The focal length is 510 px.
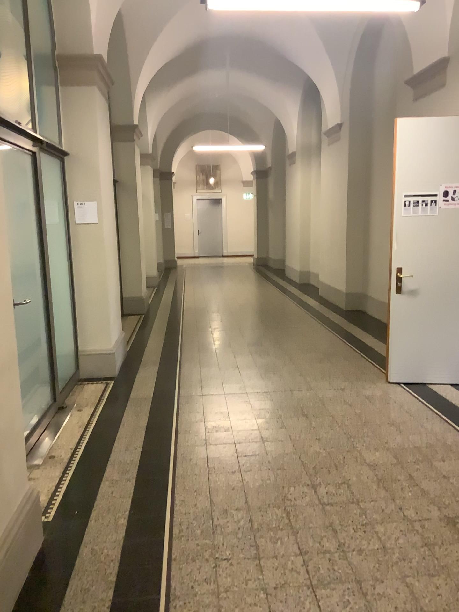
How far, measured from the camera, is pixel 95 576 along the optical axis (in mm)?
2234

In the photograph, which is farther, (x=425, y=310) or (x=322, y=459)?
(x=425, y=310)

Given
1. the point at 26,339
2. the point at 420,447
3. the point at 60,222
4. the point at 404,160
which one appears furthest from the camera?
the point at 60,222

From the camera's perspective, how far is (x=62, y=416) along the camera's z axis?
400cm

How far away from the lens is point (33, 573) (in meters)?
2.27

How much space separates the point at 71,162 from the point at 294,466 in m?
3.46

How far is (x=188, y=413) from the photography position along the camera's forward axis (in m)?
4.10

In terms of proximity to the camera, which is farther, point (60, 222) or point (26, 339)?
point (60, 222)

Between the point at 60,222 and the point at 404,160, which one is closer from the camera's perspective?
the point at 404,160

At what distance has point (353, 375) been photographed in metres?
4.91

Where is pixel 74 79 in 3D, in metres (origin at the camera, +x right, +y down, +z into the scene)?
(-1.42, -2.03, 4.67)

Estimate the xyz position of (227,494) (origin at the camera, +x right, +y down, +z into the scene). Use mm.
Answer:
(-8, 1109, 2877)

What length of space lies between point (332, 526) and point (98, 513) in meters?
1.23

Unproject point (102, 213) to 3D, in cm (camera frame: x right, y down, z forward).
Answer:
(-121, -84, 490)

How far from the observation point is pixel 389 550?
7.79ft

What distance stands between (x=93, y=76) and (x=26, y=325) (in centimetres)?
272

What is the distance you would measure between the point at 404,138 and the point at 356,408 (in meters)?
2.36

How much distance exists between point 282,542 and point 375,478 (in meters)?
0.85

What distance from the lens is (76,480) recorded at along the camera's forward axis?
305 cm

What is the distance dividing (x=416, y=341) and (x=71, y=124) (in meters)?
3.78

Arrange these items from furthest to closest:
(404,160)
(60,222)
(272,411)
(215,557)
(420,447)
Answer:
(60,222), (404,160), (272,411), (420,447), (215,557)

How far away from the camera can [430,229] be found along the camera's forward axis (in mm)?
4449

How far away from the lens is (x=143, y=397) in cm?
451
